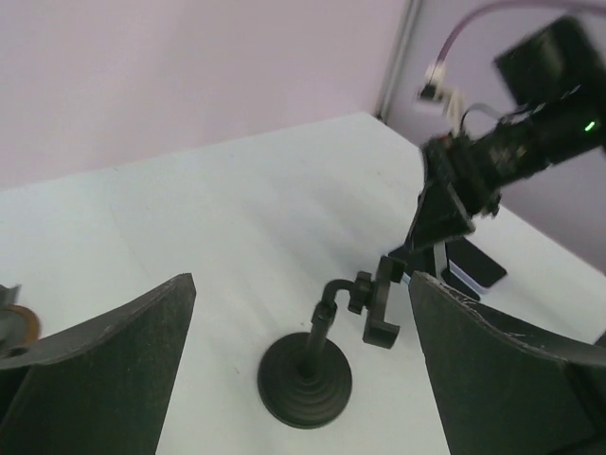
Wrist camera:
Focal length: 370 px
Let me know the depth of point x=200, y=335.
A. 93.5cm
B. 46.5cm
B
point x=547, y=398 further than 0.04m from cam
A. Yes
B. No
A
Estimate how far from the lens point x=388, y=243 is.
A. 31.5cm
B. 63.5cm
B
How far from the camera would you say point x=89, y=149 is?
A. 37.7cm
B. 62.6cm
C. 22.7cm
B
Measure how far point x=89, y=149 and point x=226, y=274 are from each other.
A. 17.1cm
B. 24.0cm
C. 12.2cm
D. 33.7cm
D
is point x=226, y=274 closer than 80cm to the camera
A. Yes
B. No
A
